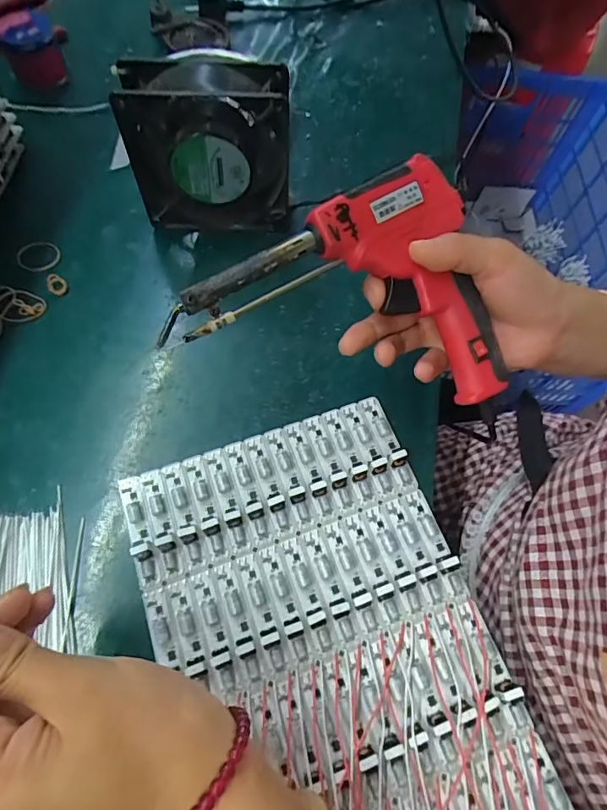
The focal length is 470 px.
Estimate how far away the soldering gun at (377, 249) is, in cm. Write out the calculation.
Edge pixels: (156, 344), (497, 344)
True size: about 20.4 cm
Size in the image = 497 - 156 = 341 px
Distance from the camera = focal length * true size / size in the image = 470 * 20.4 / 341 = 28.1 cm
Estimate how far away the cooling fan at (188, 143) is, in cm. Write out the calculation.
Edge pixels: (111, 108), (289, 108)
True size: about 14.0 cm
Size in the image = 289 - 111 = 178 px
Distance from the camera = focal length * true size / size in the image = 470 * 14.0 / 178 = 37.0 cm
